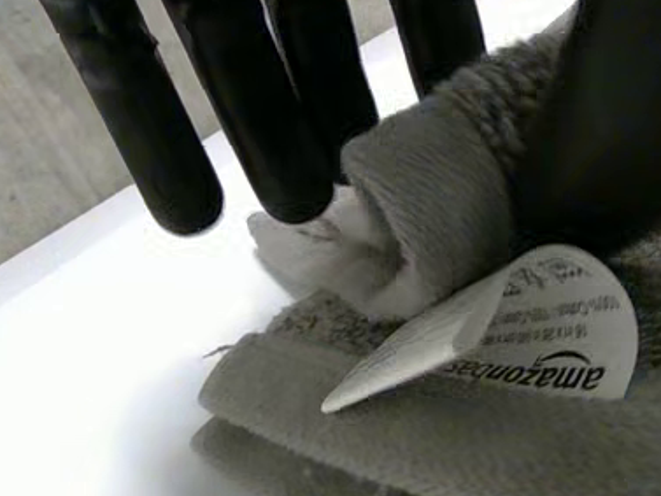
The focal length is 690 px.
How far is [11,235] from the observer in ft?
1.774

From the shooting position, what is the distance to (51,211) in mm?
555

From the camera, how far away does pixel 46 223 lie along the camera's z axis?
0.554m

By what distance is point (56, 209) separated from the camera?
0.557 meters

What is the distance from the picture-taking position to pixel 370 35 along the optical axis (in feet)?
2.329

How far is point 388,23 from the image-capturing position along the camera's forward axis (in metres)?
0.719

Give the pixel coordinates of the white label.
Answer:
[546,337]
